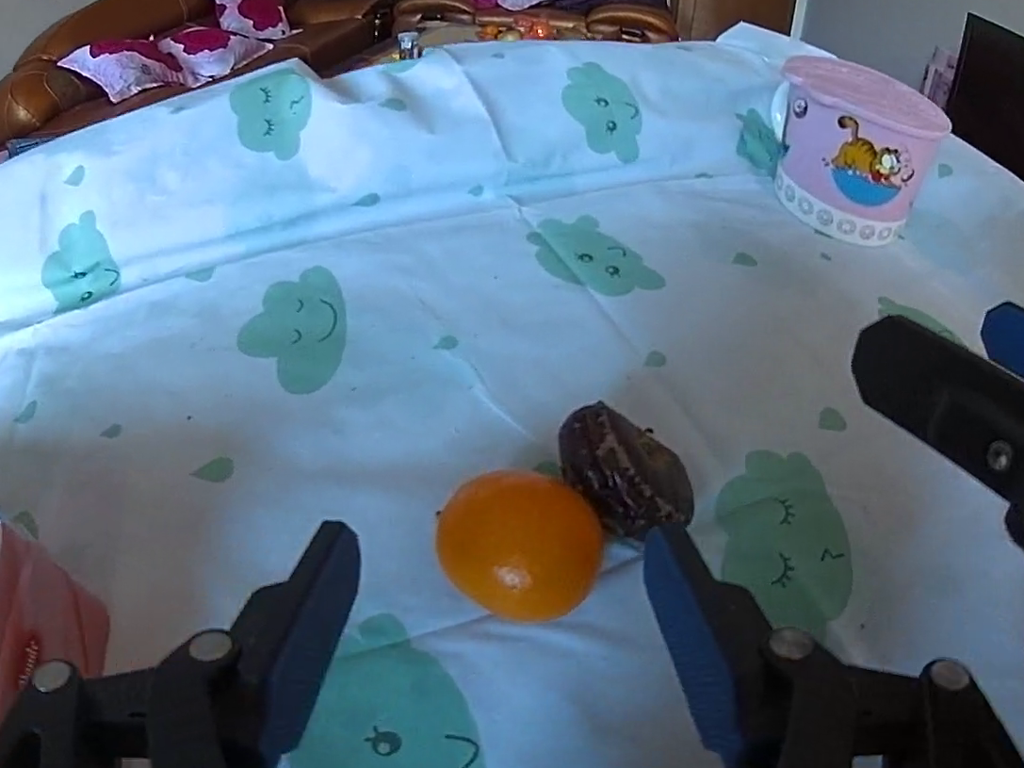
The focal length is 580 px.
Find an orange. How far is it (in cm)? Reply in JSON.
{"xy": [518, 538], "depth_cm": 12.2}
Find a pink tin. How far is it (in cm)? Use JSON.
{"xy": [864, 138], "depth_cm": 22.7}
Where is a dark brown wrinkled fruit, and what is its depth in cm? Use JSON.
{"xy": [634, 482], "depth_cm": 13.2}
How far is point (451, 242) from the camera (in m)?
0.251
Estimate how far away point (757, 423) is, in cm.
18.0
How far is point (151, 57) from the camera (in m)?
1.559
